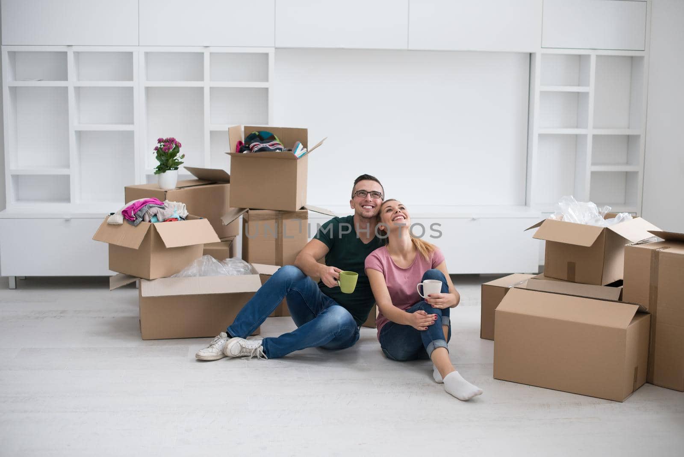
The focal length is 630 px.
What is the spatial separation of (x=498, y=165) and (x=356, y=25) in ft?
4.90

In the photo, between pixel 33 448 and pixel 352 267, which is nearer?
pixel 33 448

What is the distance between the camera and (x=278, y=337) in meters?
2.87

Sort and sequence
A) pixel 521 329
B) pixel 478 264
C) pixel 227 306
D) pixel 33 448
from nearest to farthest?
pixel 33 448 < pixel 521 329 < pixel 227 306 < pixel 478 264

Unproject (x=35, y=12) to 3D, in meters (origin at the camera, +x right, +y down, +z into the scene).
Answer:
(-2.00, -1.41, 4.13)

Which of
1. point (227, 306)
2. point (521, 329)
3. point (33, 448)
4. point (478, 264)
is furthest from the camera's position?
point (478, 264)

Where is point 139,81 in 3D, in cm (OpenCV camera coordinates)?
(-135, -98, 423)

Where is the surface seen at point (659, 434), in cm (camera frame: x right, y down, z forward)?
(109, 71, 217)

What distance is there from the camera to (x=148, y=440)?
2.08m

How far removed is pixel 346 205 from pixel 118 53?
191 centimetres

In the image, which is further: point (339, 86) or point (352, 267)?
point (339, 86)

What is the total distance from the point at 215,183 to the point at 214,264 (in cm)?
83

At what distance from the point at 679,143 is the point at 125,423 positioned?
395cm

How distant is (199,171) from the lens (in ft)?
13.3

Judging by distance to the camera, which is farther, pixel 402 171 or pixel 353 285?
pixel 402 171

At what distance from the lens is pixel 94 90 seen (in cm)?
443

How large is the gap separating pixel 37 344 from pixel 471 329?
2188 millimetres

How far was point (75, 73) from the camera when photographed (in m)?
4.30

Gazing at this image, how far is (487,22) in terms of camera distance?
4371 millimetres

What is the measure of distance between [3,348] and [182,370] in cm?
94

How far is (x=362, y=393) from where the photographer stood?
8.20ft

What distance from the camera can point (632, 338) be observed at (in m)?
2.40

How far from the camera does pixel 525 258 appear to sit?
14.4ft
